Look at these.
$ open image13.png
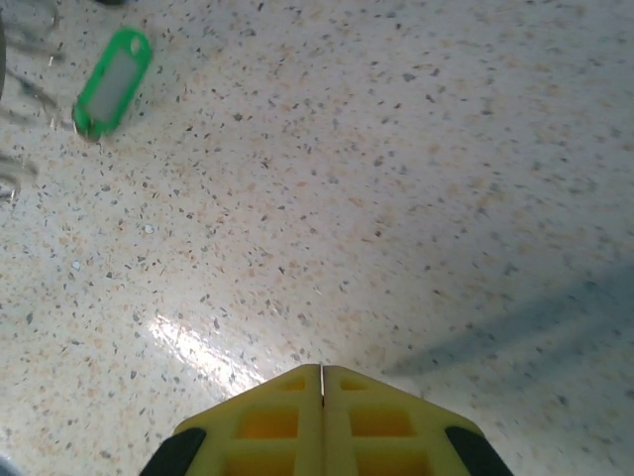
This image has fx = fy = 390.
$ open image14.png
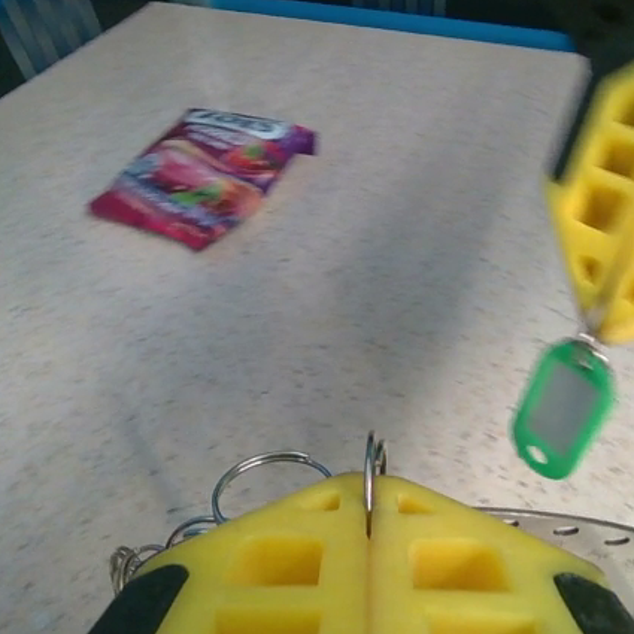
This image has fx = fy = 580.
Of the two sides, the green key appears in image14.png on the right.
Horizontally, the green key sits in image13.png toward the left.
